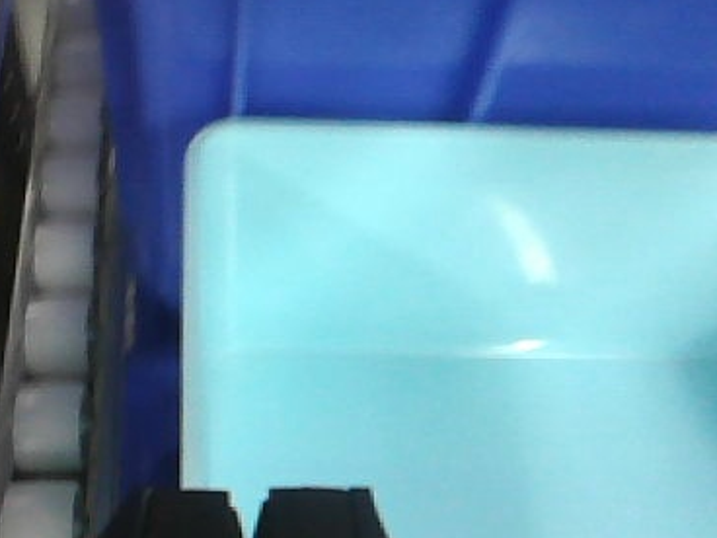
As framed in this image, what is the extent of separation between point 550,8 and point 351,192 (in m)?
0.074

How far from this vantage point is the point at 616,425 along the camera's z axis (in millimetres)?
335

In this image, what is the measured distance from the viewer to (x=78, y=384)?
0.322 metres

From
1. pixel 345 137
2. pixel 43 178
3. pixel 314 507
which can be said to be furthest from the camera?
pixel 43 178

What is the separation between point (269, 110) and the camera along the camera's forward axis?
26.3cm

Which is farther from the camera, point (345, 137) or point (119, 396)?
point (119, 396)

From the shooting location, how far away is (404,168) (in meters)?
0.282

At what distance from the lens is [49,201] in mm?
373

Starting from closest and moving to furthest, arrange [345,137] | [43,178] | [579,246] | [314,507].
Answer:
[314,507], [345,137], [579,246], [43,178]

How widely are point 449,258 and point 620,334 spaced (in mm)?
71

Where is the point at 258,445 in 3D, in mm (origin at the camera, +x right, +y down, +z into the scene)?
(-34, 59, 322)

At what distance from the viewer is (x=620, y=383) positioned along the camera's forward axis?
34.5cm

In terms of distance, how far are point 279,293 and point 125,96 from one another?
0.086 m

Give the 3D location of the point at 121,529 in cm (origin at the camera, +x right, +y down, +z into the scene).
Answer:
(-2.5, 2.7, 9.8)

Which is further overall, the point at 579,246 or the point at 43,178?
the point at 43,178

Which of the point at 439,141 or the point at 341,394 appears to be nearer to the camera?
the point at 439,141

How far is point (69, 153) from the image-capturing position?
386mm

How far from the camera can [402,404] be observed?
32.5 cm

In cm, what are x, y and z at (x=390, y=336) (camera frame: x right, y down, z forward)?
(1.1, 2.3, 33.2)

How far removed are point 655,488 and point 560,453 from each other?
1.22 inches

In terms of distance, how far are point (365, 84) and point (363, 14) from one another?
0.080ft

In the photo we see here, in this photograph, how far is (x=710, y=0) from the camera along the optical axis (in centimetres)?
25.3

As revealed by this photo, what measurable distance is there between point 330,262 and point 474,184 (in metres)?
0.051
